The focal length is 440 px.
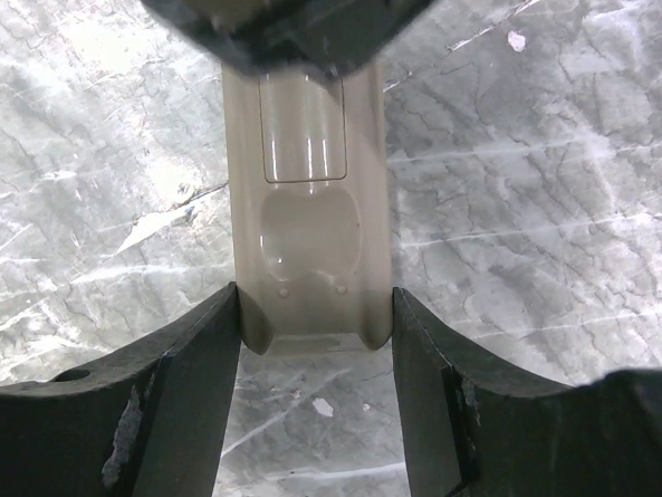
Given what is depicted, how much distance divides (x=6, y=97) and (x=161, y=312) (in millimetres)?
90

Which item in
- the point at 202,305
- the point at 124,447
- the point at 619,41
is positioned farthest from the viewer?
the point at 619,41

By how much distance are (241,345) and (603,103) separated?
0.493 feet

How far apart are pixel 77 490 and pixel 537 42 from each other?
0.560 feet

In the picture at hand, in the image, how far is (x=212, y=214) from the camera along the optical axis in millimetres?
151

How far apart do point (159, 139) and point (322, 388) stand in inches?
4.06

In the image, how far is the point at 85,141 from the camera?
0.489 ft

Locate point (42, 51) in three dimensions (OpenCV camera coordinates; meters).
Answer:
(-0.098, -0.067, 0.147)

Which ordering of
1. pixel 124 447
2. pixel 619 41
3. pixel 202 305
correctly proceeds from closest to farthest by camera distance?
pixel 124 447
pixel 202 305
pixel 619 41

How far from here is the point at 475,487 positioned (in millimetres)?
66

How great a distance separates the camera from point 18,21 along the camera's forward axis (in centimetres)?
14.6

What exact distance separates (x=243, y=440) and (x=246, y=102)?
115mm

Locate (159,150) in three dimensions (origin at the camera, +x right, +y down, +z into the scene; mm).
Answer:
(-59, -34, 149)

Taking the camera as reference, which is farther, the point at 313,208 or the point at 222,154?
the point at 222,154

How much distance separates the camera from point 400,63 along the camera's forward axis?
0.147 m

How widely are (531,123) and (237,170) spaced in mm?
100

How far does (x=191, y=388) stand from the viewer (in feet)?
0.319

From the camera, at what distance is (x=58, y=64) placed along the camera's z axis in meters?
0.147

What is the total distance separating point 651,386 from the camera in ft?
0.108

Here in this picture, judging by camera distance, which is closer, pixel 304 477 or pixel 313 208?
pixel 313 208

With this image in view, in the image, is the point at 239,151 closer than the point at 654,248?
Yes

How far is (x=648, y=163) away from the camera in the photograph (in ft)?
0.493

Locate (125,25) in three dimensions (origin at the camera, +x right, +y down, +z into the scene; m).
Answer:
(-0.069, -0.075, 0.146)
